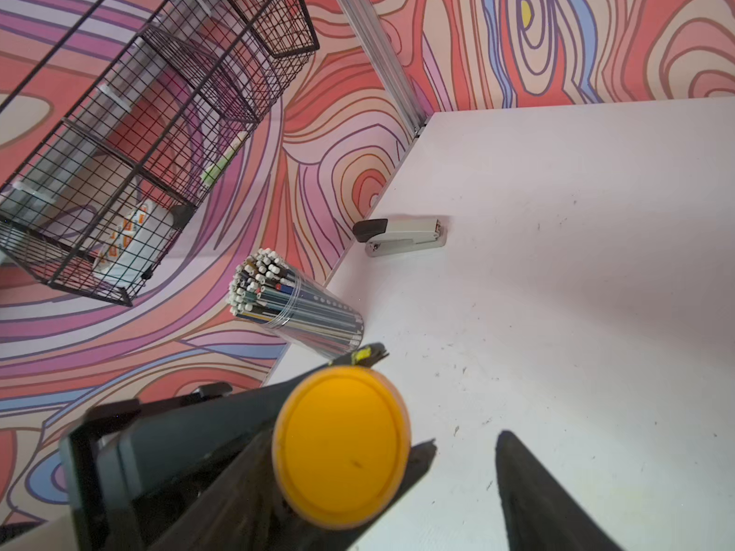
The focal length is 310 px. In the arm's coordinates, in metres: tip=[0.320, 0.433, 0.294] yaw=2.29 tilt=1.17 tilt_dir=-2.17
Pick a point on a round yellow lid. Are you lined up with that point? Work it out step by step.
Round yellow lid: pixel (340, 445)
Spot straight below the gripper: (390, 449)
Gap right in the picture ≈ 0.002 m
Gap up in the picture ≈ -0.003 m
Picture right, in the arm's axes = (cos(yaw), sin(yaw)) = (cos(2.29), sin(2.29)) = (-0.659, 0.752)
Picture up, in the arm's axes = (-sin(yaw), cos(yaw)) = (-0.752, -0.659)
Move = gap right × picture right + gap up × picture up = 0.002 × (-0.659, 0.752) + (-0.003) × (-0.752, -0.659) = (0.001, 0.003) m
New position = tip + move = (0.320, 0.433) + (0.001, 0.003) = (0.321, 0.436) m
Length of the move = √(0.001² + 0.003²) = 0.003 m
Lined up (within 0.02 m)? 0.003 < 0.02, so yes
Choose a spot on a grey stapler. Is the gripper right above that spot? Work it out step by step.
Grey stapler: pixel (403, 235)
Spot straight below the gripper: (390, 449)
Gap right in the picture ≈ -0.110 m (as if seen from straight overhead; perspective puts the point's pixel right of the landing spot)
Gap up in the picture ≈ 0.317 m
Picture right, in the arm's axes = (cos(yaw), sin(yaw)) = (cos(2.29), sin(2.29)) = (-0.659, 0.752)
Picture up, in the arm's axes = (-sin(yaw), cos(yaw)) = (-0.752, -0.659)
Move = gap right × picture right + gap up × picture up = -0.110 × (-0.659, 0.752) + 0.317 × (-0.752, -0.659) = (-0.166, -0.292) m
New position = tip + move = (0.320, 0.433) + (-0.166, -0.292) = (0.154, 0.141) m
Length of the move = √((-0.166)² + (-0.292)²) = 0.336 m
Lined up (within 0.02 m)? 0.336 ≥ 0.02, so no
